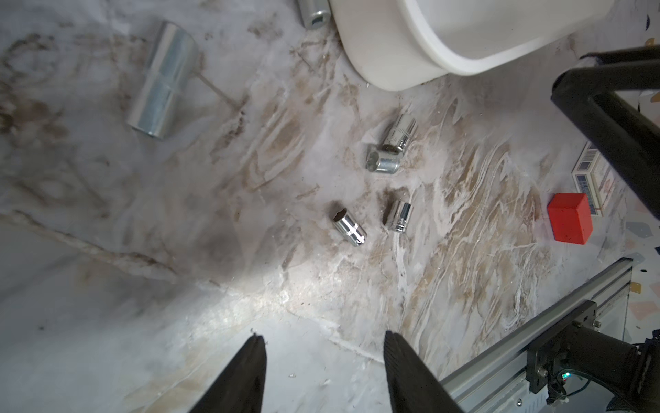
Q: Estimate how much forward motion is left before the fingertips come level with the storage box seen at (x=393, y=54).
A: 83 millimeters
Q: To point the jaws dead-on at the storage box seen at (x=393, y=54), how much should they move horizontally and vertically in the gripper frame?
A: 36 millimeters to the right, 103 millimeters up
